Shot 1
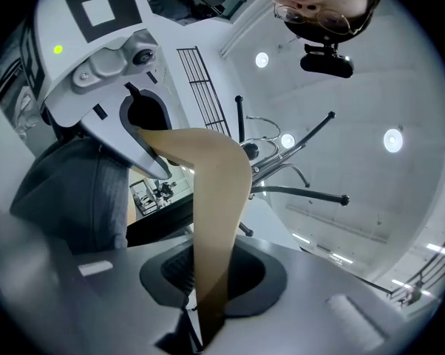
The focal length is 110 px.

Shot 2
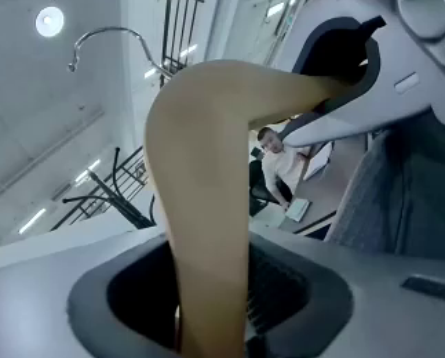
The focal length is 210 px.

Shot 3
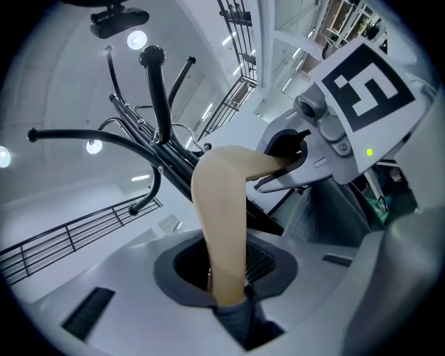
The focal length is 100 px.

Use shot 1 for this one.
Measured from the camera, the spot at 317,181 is 3.55m away.
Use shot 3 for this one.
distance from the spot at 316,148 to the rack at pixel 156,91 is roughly 0.16m
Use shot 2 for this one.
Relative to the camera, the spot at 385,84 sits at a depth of 0.09m.
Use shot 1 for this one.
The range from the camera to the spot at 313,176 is 3.63m.
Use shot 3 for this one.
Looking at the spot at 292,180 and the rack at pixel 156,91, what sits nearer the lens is the rack at pixel 156,91.
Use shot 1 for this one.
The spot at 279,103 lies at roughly 3.37m from the camera.
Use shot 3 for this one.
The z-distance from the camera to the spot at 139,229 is 2.36m.
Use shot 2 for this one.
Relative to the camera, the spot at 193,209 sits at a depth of 0.09m.
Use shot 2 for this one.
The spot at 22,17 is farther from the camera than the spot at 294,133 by 1.80m.
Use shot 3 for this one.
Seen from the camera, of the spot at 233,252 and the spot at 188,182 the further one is the spot at 188,182.
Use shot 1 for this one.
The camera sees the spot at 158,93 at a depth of 0.09m.
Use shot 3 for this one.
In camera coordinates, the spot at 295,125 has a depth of 0.10m.
